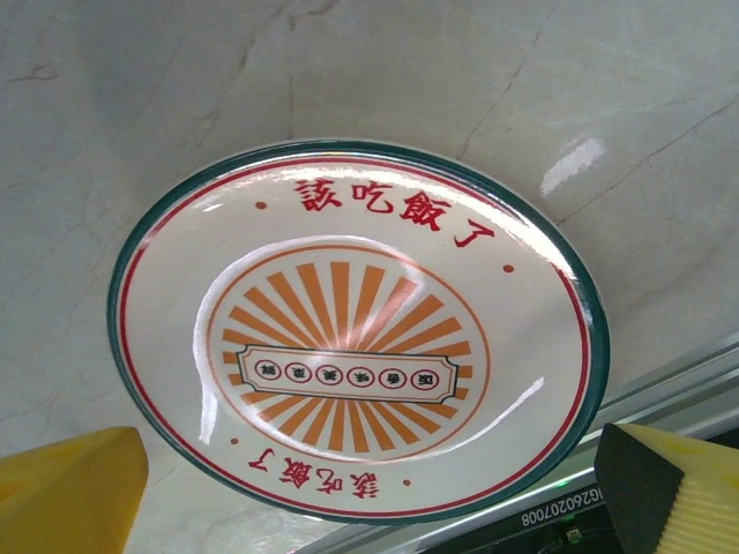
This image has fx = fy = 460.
The approach-axis offset between the TCP and the red-lettered plate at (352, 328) is 7 cm.
